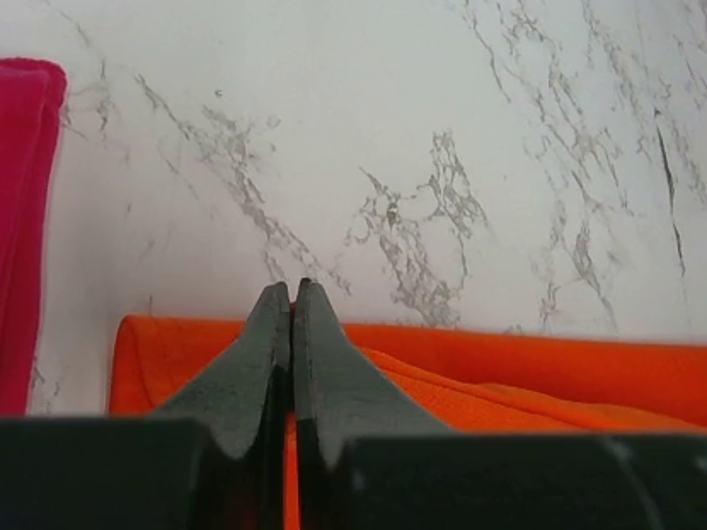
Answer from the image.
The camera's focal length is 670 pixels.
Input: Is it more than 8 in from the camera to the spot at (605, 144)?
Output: Yes.
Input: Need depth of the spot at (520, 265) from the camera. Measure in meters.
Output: 0.320 m.
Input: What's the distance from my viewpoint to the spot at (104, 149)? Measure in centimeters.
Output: 23.7 cm.
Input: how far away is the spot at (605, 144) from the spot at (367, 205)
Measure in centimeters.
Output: 16.0 cm.
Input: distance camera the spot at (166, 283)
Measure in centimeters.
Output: 23.7 cm.
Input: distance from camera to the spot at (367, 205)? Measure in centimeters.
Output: 28.6 cm.
